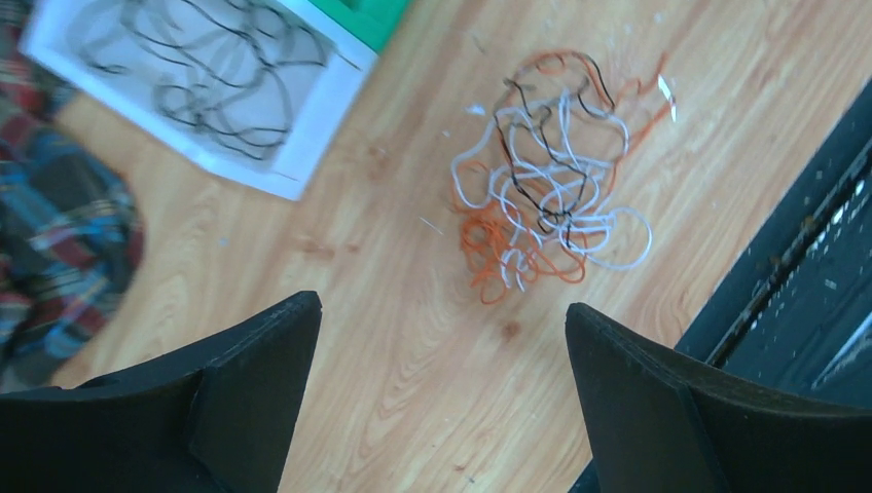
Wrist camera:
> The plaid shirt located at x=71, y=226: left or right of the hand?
I'd say left.
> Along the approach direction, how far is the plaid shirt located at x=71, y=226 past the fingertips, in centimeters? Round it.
Close to 16 centimetres.
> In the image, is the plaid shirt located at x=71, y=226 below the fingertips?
No.
